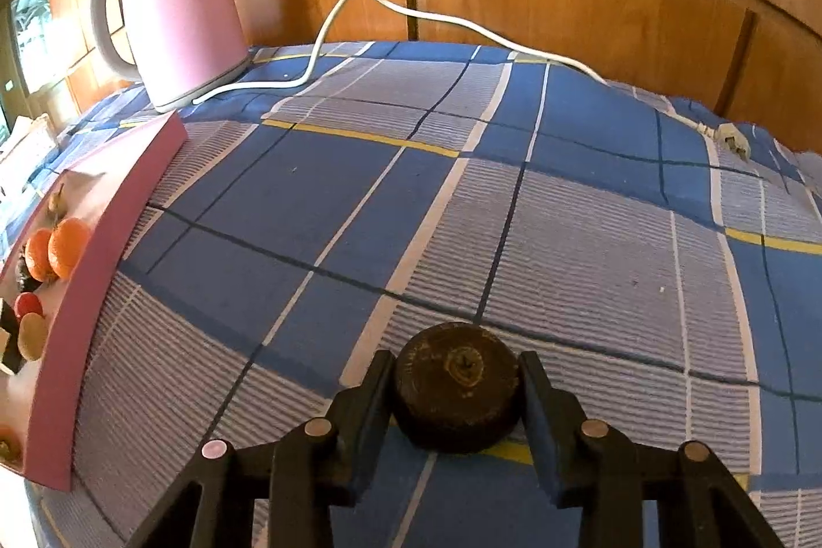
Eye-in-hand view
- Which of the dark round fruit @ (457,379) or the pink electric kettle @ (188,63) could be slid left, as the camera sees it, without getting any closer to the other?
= the pink electric kettle
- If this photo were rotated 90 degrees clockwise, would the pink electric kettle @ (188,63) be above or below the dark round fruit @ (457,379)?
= above
